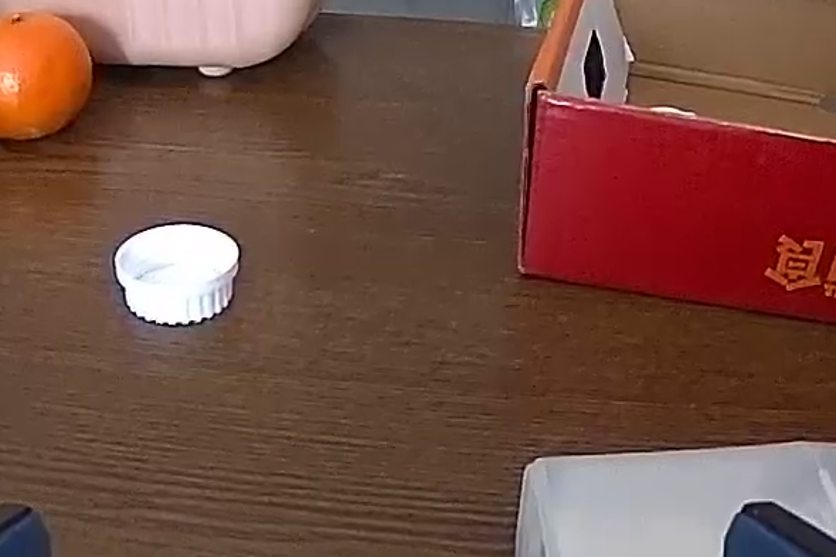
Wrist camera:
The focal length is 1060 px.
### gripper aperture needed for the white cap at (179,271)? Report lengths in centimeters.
I'd estimate 3.9 cm.

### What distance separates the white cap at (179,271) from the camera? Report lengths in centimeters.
About 34.2 cm from the camera.

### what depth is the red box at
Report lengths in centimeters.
Roughly 32.2 cm.

